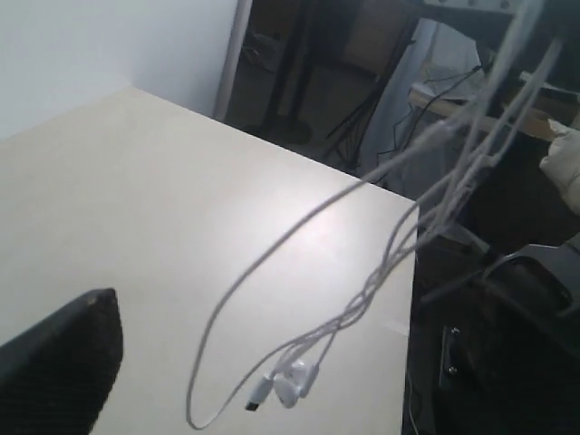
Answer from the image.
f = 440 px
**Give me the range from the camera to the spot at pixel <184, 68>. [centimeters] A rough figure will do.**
124 centimeters

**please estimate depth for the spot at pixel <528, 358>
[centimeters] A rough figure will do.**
9 centimeters

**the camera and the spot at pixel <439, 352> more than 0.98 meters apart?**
No

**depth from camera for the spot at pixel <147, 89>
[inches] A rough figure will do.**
43 inches

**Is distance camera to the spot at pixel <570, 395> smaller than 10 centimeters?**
Yes

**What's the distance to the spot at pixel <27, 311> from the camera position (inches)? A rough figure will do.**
19 inches

